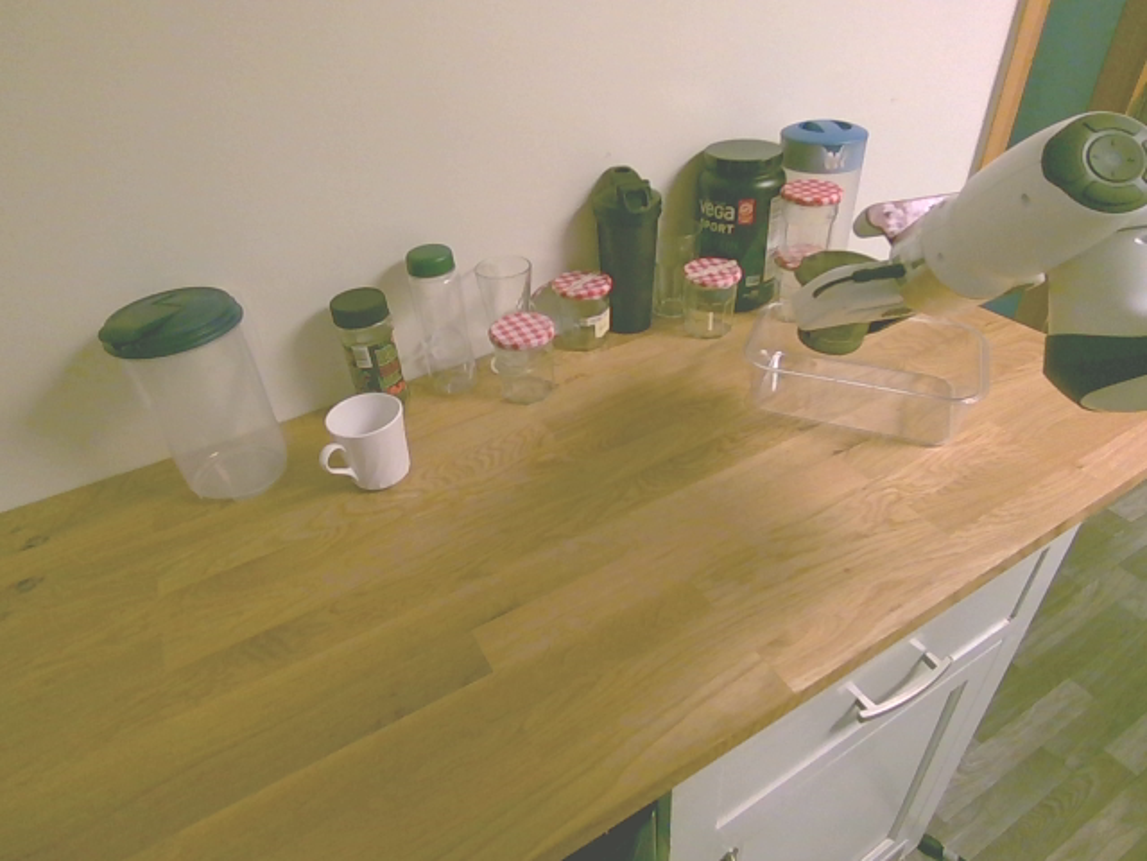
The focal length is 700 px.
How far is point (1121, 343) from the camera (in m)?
0.46
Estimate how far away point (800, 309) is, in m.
0.64
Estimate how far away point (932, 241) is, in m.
0.54
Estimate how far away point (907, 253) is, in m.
0.57
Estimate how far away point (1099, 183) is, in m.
0.43
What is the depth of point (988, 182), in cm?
48.1
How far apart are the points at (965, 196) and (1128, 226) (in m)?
0.10
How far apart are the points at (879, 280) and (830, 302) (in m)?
0.04
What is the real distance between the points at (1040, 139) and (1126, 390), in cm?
17.8
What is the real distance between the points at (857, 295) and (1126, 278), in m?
0.18
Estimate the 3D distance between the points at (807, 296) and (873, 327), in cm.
17.0
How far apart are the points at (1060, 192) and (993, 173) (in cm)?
5.1
